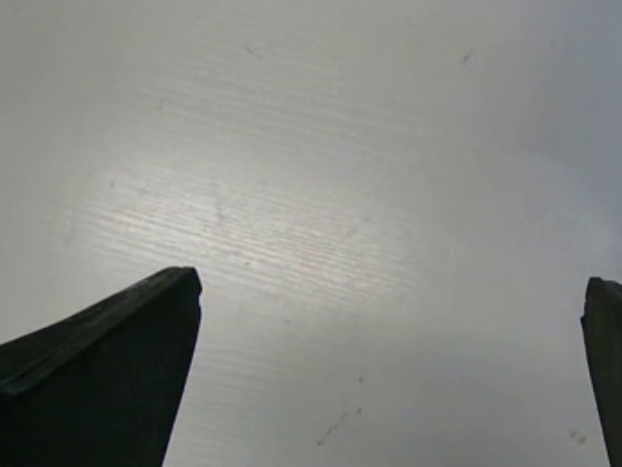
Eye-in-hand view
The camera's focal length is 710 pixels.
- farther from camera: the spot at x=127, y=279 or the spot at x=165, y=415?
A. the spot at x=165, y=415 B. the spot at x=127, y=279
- B
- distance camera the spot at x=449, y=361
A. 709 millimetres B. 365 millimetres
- B
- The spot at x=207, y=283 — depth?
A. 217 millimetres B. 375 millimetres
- B
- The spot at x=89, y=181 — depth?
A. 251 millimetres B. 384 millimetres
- B
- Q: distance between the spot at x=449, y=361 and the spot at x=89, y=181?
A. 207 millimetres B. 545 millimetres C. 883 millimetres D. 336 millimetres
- A
